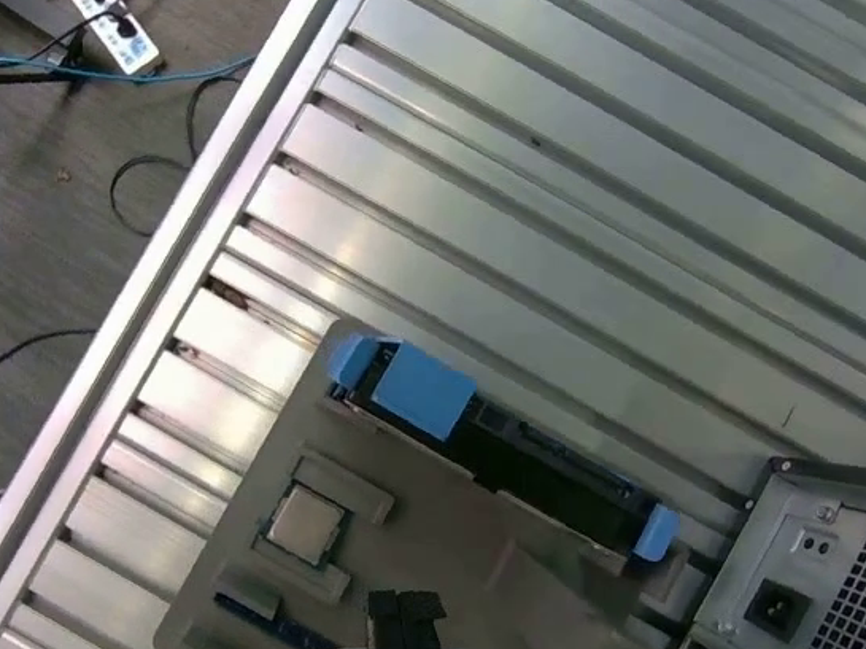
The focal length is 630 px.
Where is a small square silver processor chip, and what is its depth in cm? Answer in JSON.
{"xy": [304, 528], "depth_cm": 32.8}
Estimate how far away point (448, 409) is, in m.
0.189
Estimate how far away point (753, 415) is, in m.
0.352
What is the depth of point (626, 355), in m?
0.353
